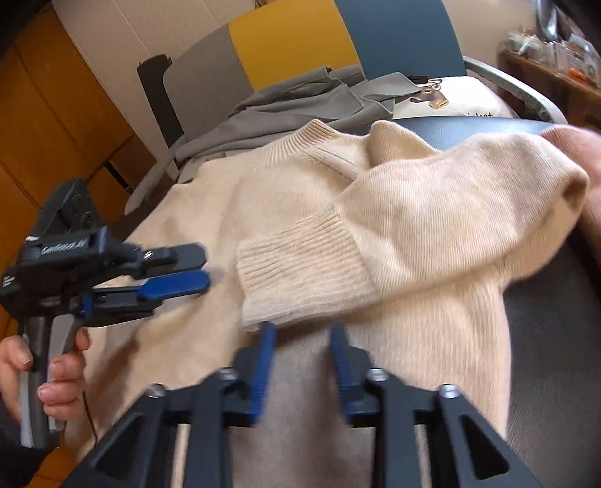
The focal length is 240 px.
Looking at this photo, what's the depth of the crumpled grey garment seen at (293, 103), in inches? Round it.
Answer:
Roughly 25 inches.
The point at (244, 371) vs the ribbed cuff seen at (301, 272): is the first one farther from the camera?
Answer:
Nope.
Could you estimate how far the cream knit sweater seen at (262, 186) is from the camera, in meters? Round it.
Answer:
Roughly 0.25 meters.
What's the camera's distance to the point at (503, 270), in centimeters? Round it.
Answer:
Roughly 11 centimeters.
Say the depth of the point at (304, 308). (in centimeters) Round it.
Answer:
Roughly 13 centimeters.
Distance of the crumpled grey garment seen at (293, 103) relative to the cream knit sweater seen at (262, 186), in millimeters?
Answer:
Roughly 522 millimeters.
